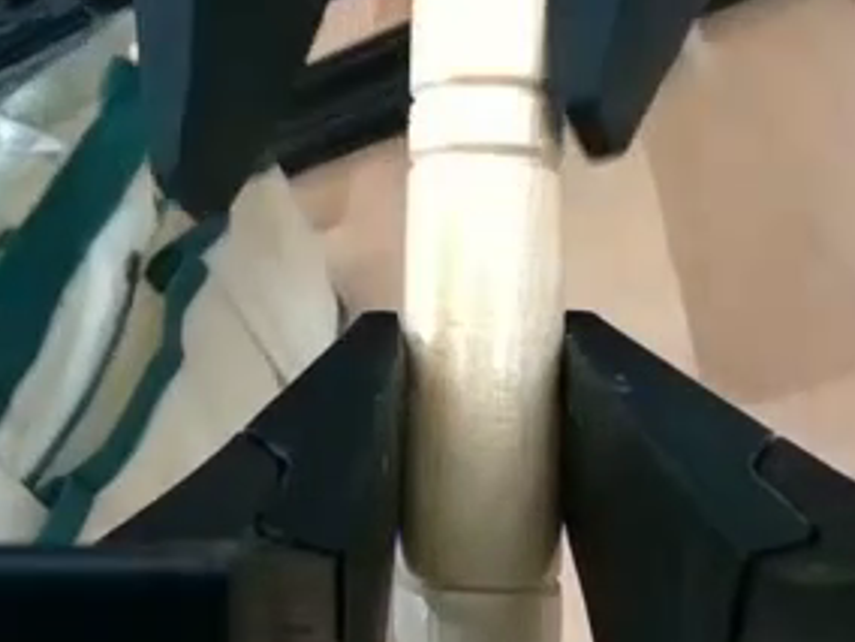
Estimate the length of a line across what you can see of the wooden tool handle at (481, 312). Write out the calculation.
True size ≈ 1.8 cm
Edges: (397, 311), (563, 313)
Size in the image = sqrt((563 - 397)^2 + (313 - 311)^2) = 166 px
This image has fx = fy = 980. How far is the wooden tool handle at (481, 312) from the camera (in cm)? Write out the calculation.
Depth = focal length * true size / size in the image = 980 * 1.8 / 166 = 10.6 cm
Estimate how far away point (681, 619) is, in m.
0.07
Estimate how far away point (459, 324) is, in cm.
10.1
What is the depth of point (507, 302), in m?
0.10
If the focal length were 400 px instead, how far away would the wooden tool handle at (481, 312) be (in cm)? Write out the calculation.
Depth = focal length * true size / size in the image = 400 * 1.8 / 166 = 4.3 cm
